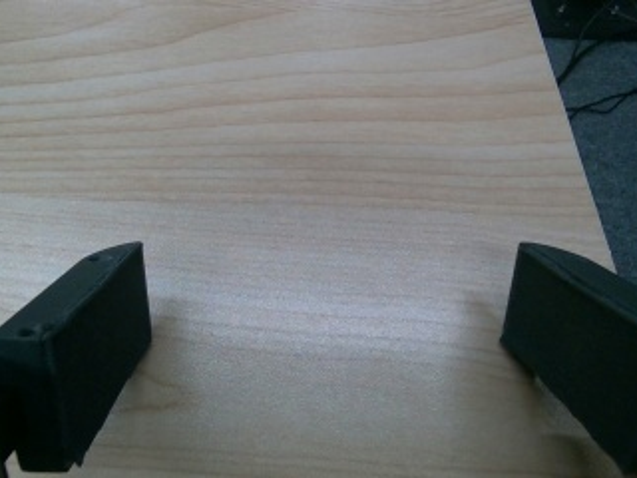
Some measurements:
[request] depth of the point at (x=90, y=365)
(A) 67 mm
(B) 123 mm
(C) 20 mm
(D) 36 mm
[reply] A
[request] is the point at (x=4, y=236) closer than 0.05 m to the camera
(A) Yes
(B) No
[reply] B
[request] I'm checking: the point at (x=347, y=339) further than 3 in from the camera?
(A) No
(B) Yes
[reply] B
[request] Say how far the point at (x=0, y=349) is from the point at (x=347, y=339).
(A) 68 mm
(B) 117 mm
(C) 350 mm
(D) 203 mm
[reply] A
